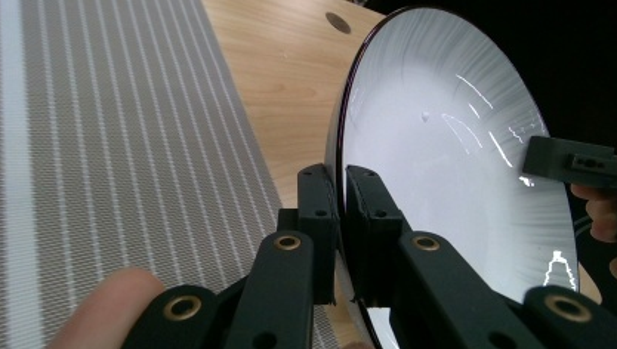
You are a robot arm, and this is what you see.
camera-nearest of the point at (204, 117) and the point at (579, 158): the point at (579, 158)
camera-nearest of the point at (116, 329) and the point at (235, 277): the point at (116, 329)
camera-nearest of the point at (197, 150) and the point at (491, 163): the point at (491, 163)
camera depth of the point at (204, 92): 28 cm
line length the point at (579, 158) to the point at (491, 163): 4 cm
